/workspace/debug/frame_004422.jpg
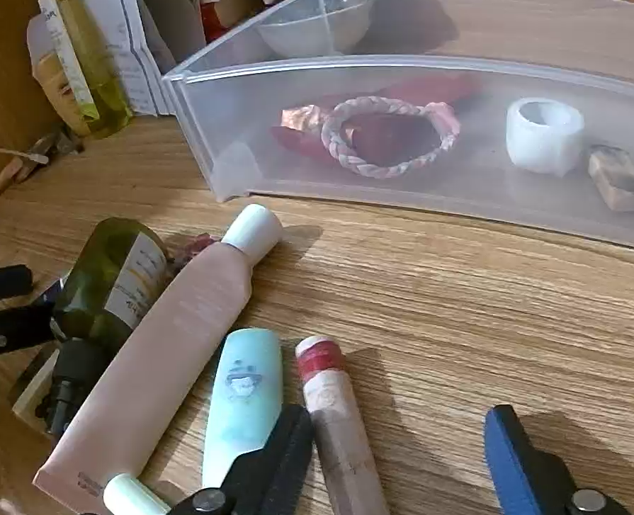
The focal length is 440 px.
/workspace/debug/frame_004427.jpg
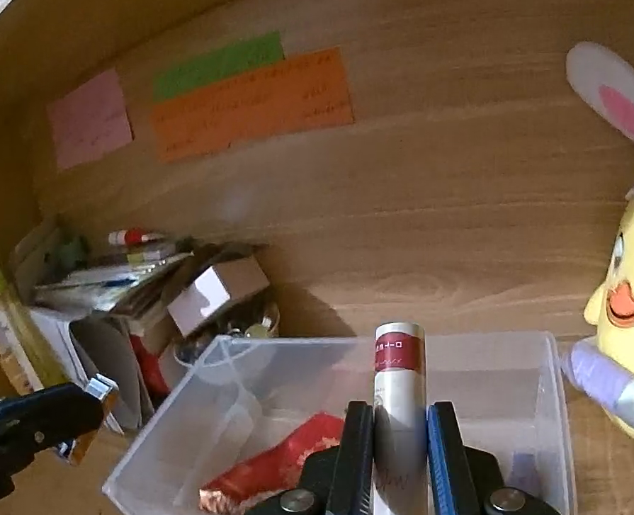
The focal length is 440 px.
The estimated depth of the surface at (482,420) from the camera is 0.290 m.
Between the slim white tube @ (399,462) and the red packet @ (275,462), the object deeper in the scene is the red packet.
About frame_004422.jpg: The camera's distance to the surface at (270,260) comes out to 0.198 m.
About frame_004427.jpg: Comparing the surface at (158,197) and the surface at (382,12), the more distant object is the surface at (158,197).
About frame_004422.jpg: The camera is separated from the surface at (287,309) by 0.174 m.
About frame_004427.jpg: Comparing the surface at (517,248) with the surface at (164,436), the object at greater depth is the surface at (517,248).
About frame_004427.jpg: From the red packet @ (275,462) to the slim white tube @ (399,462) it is 0.213 m.
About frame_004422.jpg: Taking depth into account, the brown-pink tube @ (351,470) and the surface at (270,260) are 0.109 m apart.
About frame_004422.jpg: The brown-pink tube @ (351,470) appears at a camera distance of 0.108 m.
